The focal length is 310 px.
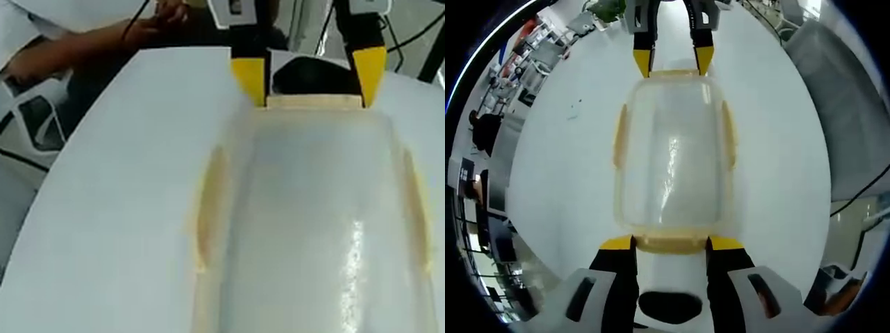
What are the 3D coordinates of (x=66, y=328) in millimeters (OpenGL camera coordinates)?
(-134, -112, -203)

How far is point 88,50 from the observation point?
0.644m

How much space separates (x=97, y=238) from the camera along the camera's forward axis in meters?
0.252

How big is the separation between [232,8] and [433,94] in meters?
0.343

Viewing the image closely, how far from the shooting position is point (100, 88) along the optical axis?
2.180 ft

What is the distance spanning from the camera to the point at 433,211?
23.5cm

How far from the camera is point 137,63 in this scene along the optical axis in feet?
1.443

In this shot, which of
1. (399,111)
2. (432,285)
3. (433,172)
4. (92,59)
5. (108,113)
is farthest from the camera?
(92,59)

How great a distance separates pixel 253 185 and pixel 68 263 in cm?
17.2

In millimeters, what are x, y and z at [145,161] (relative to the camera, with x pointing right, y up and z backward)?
(-75, 7, -301)

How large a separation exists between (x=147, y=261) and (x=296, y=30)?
183.5 centimetres

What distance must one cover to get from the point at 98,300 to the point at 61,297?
0.041m

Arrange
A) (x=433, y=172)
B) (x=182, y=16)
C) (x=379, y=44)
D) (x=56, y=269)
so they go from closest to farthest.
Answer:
(x=379, y=44) → (x=56, y=269) → (x=433, y=172) → (x=182, y=16)

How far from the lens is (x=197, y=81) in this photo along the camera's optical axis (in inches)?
15.13

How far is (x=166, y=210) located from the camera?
0.856ft

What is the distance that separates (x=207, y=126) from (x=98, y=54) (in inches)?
19.25

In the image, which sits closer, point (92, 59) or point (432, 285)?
point (432, 285)

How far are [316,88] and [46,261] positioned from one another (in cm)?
32.4

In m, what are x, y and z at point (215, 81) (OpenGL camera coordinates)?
(-0.014, 0.107, -0.381)

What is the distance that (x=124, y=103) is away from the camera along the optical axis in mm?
374

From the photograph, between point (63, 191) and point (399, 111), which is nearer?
point (63, 191)

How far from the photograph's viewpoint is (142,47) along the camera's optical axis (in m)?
0.687
